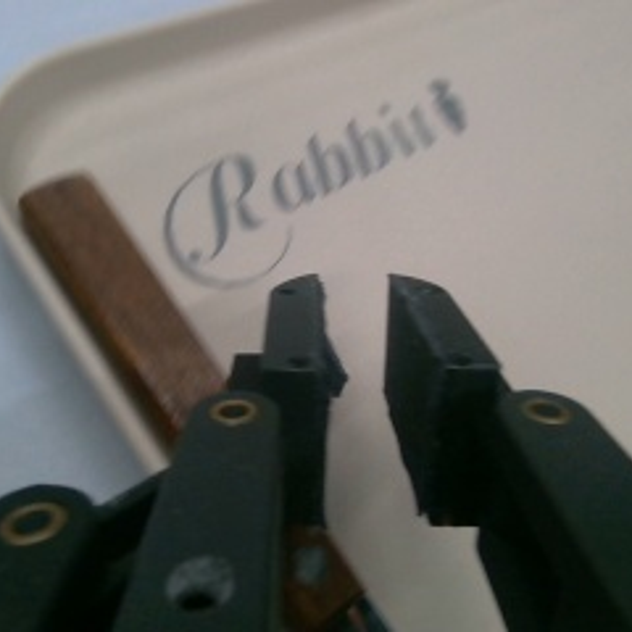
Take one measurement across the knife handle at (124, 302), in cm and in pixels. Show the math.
Physical size ~ 1.5 cm
Opposite edges: (87, 326), (158, 281)
Apparent size = sqrt((158 - 87)**2 + (326 - 281)**2) = 84 px
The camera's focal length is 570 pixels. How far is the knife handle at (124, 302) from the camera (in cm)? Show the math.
Depth = focal length * physical size / apparent size = 570 * 1.5 / 84 = 10.2 cm
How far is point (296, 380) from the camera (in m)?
0.08
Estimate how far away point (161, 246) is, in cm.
12.6
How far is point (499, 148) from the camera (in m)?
0.16
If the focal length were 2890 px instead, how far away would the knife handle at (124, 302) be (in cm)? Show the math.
Depth = focal length * physical size / apparent size = 2890 * 1.5 / 84 = 51.6 cm
